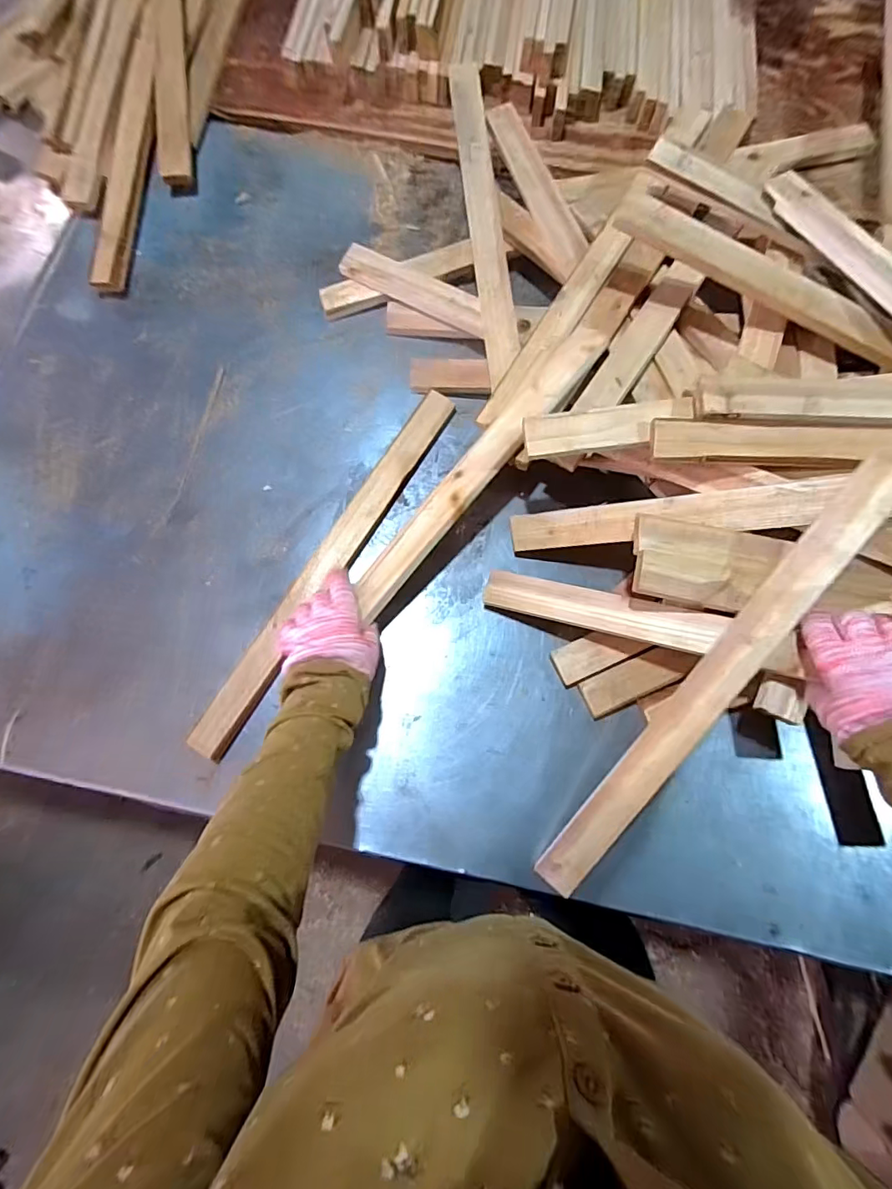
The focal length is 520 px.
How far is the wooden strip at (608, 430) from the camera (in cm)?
50.0
